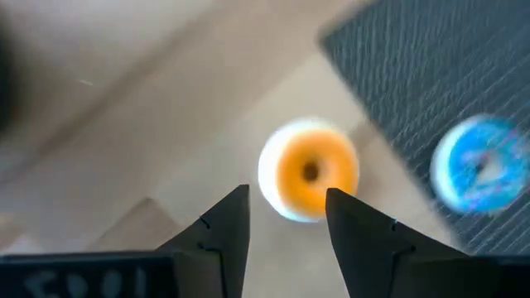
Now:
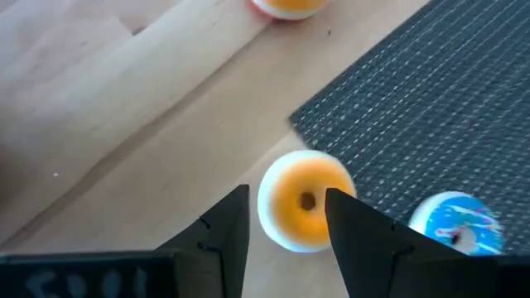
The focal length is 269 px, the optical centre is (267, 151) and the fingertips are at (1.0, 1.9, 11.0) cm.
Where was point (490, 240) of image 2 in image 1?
[517, 165]
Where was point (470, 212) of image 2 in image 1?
[496, 138]
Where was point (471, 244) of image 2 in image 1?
[498, 169]
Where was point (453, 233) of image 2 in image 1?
[477, 162]
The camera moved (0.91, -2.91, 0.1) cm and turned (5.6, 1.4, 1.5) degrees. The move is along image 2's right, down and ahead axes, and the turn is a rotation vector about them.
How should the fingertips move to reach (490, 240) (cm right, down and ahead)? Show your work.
Match in image 1: (517, 165)
Lens distortion: small
Corrected for the turn = (517, 165) rotated by (-5.6, -1.4, -1.5) degrees = (508, 185)
Parallax in y = 185 - 240 = -55 px
Pixels from centre = 185 - 151 = 34 px
Depth = (focal length × move down - pixels from centre × move ahead) / parallax = (269 × (-2.91) - 34 × 0.1) / (-55) = (-782.79 - 3.4) / (-55) = -786.19 / (-55) = 14.3 cm
Right of the camera ≈ 12.1 cm
Down from the camera ≈ 4.8 cm
Offset = (right, down, depth) - fingertips = (12.1, 4.8, 14.3) - (1.0, 1.9, 11.0) = (11.1, 2.9, 3.3) cm
Would the fingertips close on that exact spot? no
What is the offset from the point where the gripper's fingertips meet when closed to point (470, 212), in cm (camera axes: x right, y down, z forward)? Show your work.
Match in image 1: (496, 138)
Lens distortion: small
Corrected for the turn = (496, 138) rotated by (-5.6, -1.4, -1.5) degrees = (485, 159)
Parallax in y = 159 - 212 = -53 px
Pixels from centre = 159 - 151 = 8 px
Depth = (focal length × move down - pixels from centre × move ahead) / parallax = (269 × (-2.91) - 8 × 0.1) / (-53) = (-782.79 - 0.8) / (-53) = -783.59 / (-53) = 14.8 cm
Right of the camera ≈ 11.4 cm
Down from the camera ≈ 3.4 cm
Offset = (right, down, depth) - fingertips = (11.4, 3.4, 14.8) - (1.0, 1.9, 11.0) = (10.4, 1.5, 3.8) cm
Would the fingertips close on that exact spot? no
